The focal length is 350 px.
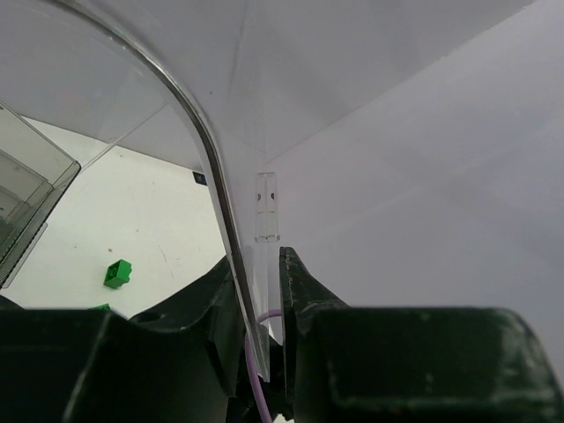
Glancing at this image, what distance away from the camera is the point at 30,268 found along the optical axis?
1.415 ft

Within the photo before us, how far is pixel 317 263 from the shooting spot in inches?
33.52

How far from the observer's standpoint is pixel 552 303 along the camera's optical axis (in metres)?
0.616

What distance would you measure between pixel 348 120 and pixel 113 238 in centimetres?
59.6

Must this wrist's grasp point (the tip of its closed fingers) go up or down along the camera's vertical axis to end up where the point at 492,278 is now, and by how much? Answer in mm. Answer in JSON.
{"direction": "down", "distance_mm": 106}

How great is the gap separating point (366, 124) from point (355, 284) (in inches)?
14.92

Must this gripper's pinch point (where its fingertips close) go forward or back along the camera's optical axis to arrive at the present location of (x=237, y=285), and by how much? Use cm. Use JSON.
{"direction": "back", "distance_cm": 4.2}

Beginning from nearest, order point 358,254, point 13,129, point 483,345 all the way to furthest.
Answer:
point 483,345 < point 13,129 < point 358,254

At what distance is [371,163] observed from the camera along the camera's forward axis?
0.812 meters

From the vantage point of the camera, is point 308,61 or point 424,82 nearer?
point 308,61

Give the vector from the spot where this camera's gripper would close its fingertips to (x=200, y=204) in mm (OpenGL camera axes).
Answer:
(-170, 40, -659)

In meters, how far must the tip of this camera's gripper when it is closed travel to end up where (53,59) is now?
0.476

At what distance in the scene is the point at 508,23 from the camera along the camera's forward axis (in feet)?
2.298

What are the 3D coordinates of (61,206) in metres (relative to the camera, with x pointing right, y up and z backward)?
(-0.315, 0.012, -0.504)

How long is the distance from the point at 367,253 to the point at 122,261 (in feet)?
1.715

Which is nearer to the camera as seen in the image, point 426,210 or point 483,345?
point 483,345

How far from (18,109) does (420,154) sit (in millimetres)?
746

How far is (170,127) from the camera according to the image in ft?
2.186

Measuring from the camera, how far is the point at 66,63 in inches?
18.28

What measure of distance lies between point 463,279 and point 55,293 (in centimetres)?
71.1

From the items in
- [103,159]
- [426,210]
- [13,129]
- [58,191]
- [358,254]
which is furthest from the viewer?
[358,254]

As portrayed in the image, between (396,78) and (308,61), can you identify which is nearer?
(308,61)

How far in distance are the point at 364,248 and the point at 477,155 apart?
303mm

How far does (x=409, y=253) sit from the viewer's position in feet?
2.464

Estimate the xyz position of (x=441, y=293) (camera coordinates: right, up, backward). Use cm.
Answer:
(34.3, -16.2, -71.1)

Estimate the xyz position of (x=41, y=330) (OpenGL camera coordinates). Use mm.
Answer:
(-23, -11, -33)

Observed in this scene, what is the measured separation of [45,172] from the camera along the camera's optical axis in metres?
0.362
